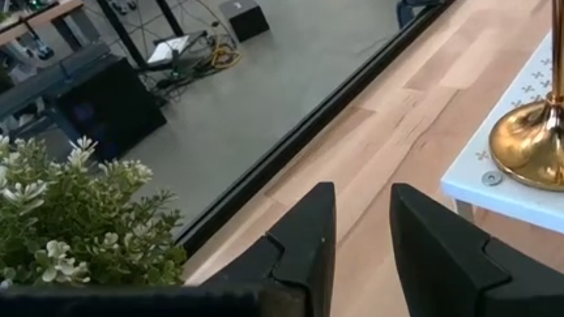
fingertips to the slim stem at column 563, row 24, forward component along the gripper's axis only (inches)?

3.5 inches

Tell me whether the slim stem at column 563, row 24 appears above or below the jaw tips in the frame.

above

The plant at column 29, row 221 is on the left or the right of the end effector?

left

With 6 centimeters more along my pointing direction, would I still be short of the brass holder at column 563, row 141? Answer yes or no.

yes

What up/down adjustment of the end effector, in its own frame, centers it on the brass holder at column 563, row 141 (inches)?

0.8 inches down

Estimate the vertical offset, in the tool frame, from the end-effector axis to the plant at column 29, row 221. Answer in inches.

3.1 inches down

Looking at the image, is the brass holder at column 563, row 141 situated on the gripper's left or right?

right

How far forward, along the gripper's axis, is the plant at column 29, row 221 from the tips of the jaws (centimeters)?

11.4 centimeters

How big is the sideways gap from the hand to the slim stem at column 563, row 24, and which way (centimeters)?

9.2 centimeters to the right

